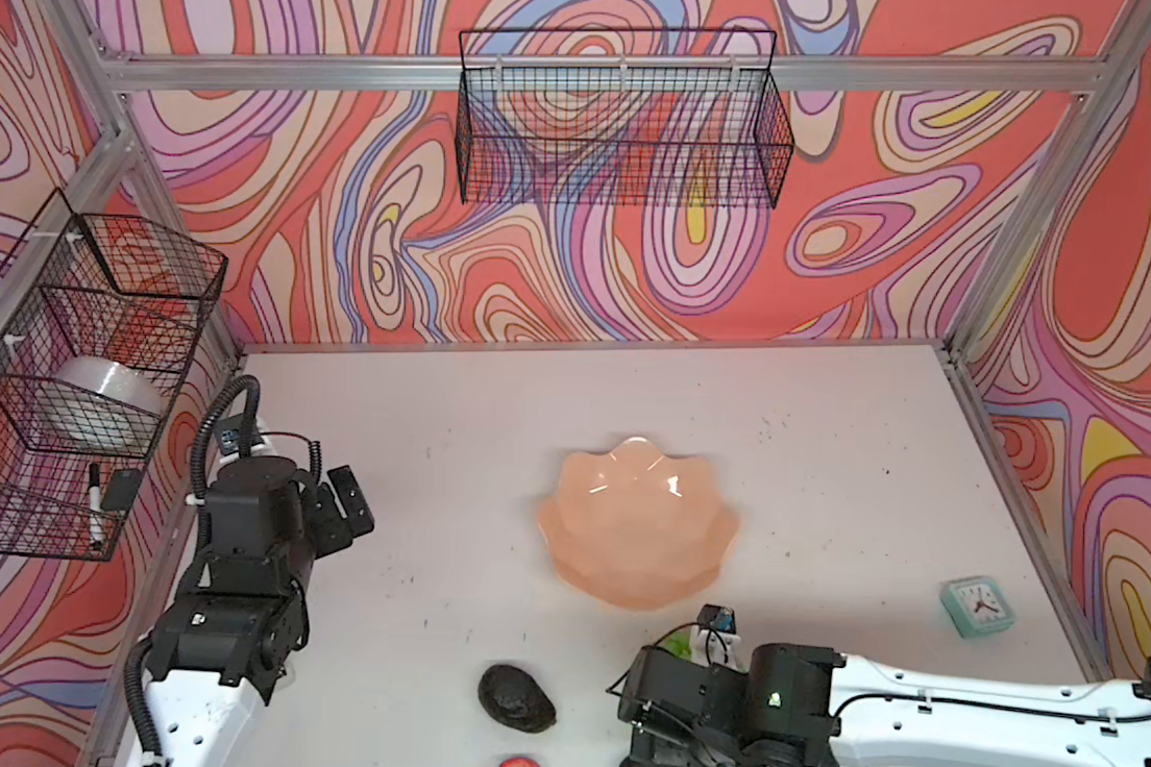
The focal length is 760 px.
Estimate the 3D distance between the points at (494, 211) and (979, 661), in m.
0.85
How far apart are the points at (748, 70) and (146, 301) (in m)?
0.83
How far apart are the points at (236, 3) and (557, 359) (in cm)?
65.4
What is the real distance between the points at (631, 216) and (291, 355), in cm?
59.9
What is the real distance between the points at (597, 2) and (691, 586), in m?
0.70
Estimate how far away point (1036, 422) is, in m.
1.09
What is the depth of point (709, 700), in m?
0.57
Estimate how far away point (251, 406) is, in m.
0.60
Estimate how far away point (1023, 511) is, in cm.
110.1
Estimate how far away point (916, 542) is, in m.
1.01
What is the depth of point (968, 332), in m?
1.25
